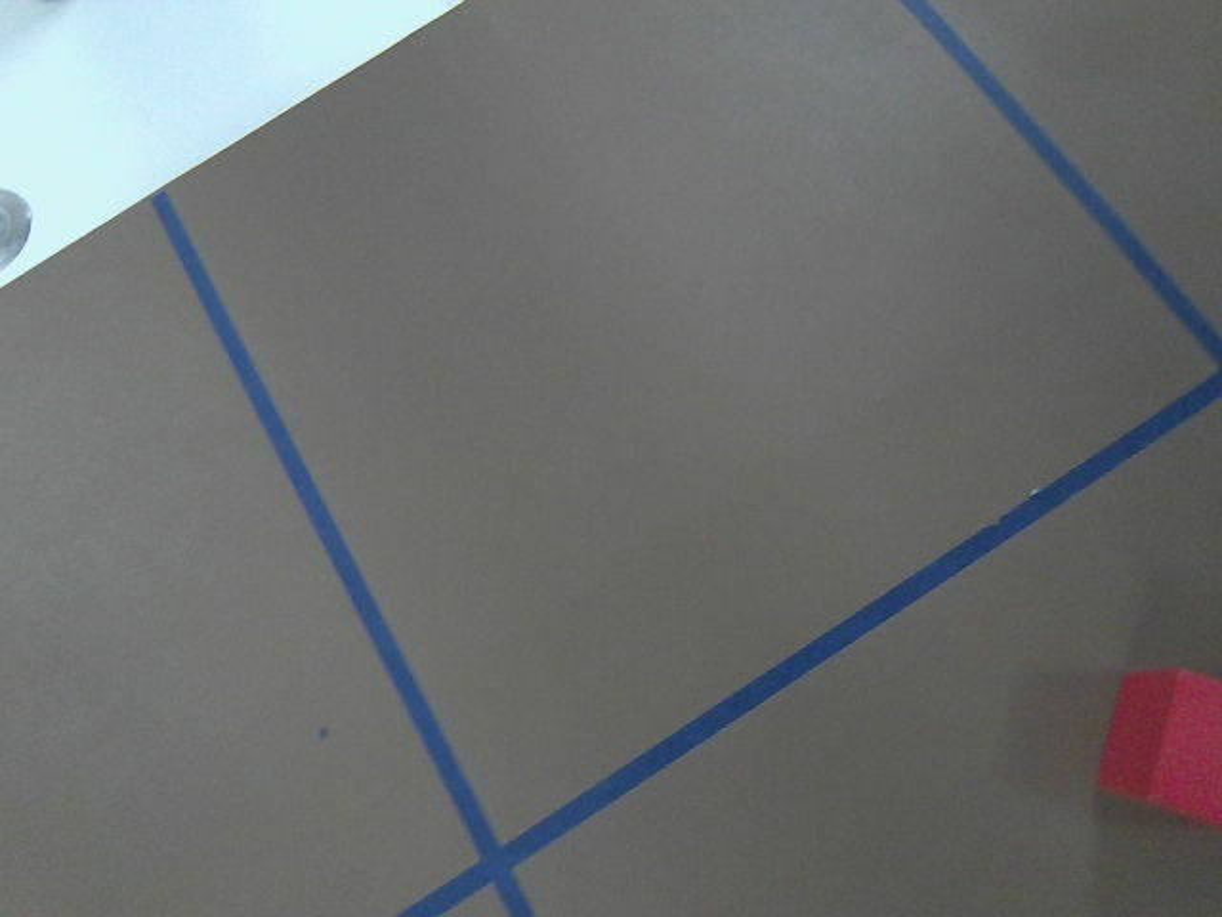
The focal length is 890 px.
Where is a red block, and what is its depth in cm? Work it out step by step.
Position in the image: (1165, 740)
Edges: (1160, 671), (1160, 807)
Apparent span = 807 - 671 = 136 px
Actual span ~ 5.6 cm
Depth = focal length * actual span / apparent span = 890 * 5.6 / 136 = 36.6 cm
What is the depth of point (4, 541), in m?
0.445
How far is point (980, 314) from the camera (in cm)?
43.8
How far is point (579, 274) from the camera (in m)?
0.460
